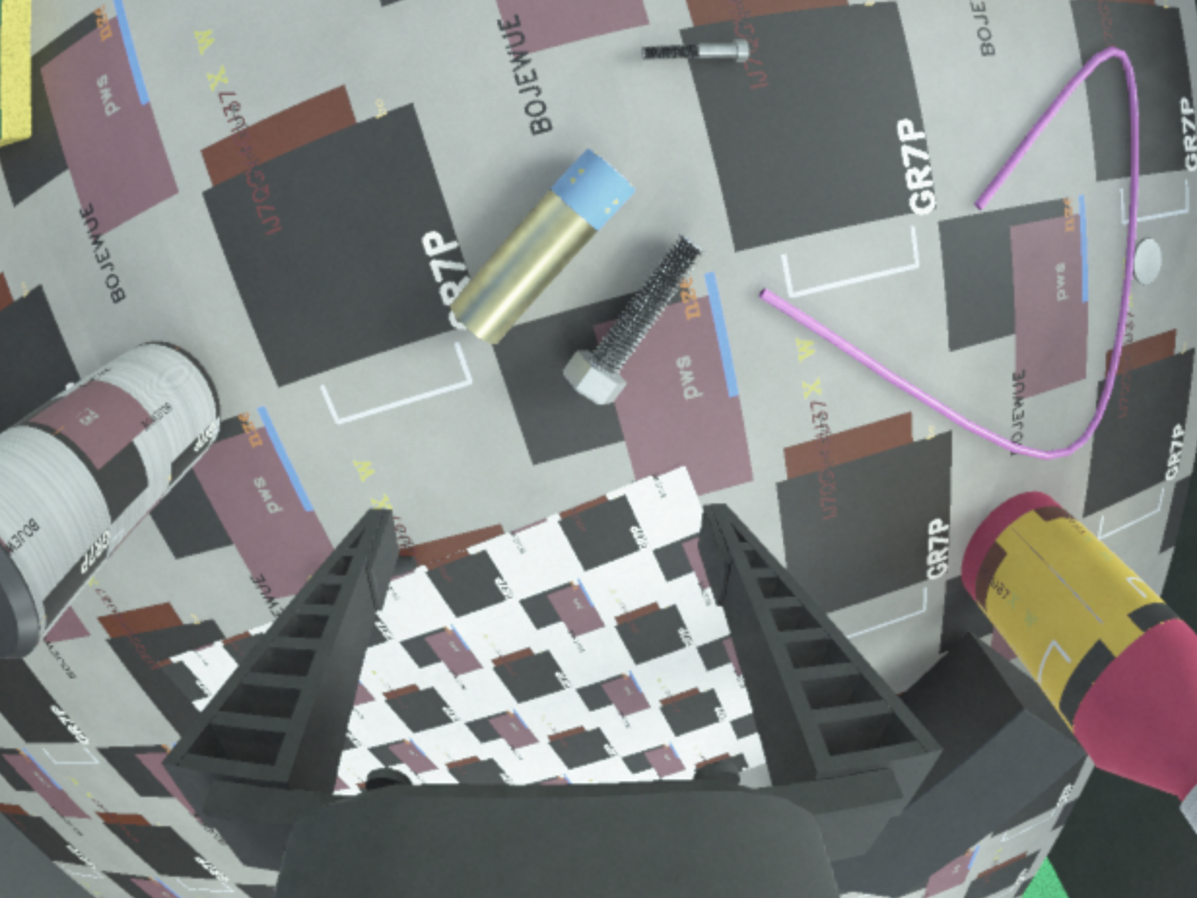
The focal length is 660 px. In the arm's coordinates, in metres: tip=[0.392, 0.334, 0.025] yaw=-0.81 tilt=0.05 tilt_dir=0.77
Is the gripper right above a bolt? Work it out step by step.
Bolt: at (609, 358)
Going straight down, the gripper lands at: (545, 356)
Gap right in the image ≈ 0.021 m
Gap up in the image ≈ 0.003 m
Image right, in the arm's axes = (cos(yaw), sin(yaw)) = (cos(-0.81), sin(-0.81)) = (0.689, -0.724)
Image up, in the arm's axes = (-sin(yaw), cos(yaw)) = (0.724, 0.689)
Move = gap right × image right + gap up × image up = 0.021 × (0.689, -0.724) + 0.003 × (0.724, 0.689) = (0.017, -0.013) m
Goal = tip + move = (0.392, 0.334) + (0.017, -0.013) = (0.409, 0.321) m
Length of the move = √(0.017² + (-0.013)²) = 0.021 m
Lined up (within 0.02 m)? 0.021 ≥ 0.02, so no
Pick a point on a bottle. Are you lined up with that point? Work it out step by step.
Bottle: at (1106, 654)
Going straight down, the gripper lands at: (545, 356)
Gap right in the image ≈ 0.211 m
Gap up in the image ≈ -0.078 m
Image right, in the arm's axes = (cos(yaw), sin(yaw)) = (cos(-0.81), sin(-0.81)) = (0.689, -0.724)
Image up, in the arm's axes = (-sin(yaw), cos(yaw)) = (0.724, 0.689)
Move = gap right × image right + gap up × image up = 0.211 × (0.689, -0.724) + (-0.078) × (0.724, 0.689) = (0.089, -0.207) m
Goal = tip + move = (0.392, 0.334) + (0.089, -0.207) = (0.481, 0.127) m
Length of the move = √(0.089² + (-0.207)²) = 0.225 m
Lined up (within 0.02 m)? 0.225 ≥ 0.02, so no
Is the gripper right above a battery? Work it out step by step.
Battery: at (541, 247)
Going straight down, the gripper lands at: (545, 356)
Gap right in the image ≈ -0.002 m
Gap up in the image ≈ 0.043 m
Image right, in the arm's axes = (cos(yaw), sin(yaw)) = (cos(-0.81), sin(-0.81)) = (0.689, -0.724)
Image up, in the arm's axes = (-sin(yaw), cos(yaw)) = (0.724, 0.689)
Move = gap right × image right + gap up × image up = -0.002 × (0.689, -0.724) + 0.043 × (0.724, 0.689) = (0.030, 0.031) m
Goal = tip + move = (0.392, 0.334) + (0.030, 0.031) = (0.422, 0.365) m
Length of the move = √(0.030² + 0.031²) = 0.043 m
Lined up (within 0.02 m)? 0.043 ≥ 0.02, so no
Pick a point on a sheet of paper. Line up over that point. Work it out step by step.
Sheet of paper: at (545, 656)
Going straight down, the gripper lands at: (545, 356)
Gap right in the image ≈ -0.003 m
Gap up in the image ≈ -0.145 m
Image right, in the arm's axes = (cos(yaw), sin(yaw)) = (cos(-0.81), sin(-0.81)) = (0.689, -0.724)
Image up, in the arm's axes = (-sin(yaw), cos(yaw)) = (0.724, 0.689)
Move = gap right × image right + gap up × image up = -0.003 × (0.689, -0.724) + (-0.145) × (0.724, 0.689) = (-0.107, -0.098) m
Goal = tip + move = (0.392, 0.334) + (-0.107, -0.098) = (0.285, 0.236) m
Length of the move = √((-0.107)² + (-0.098)²) = 0.145 m
Already lined up (within 0.02 m)? 0.145 ≥ 0.02, so no
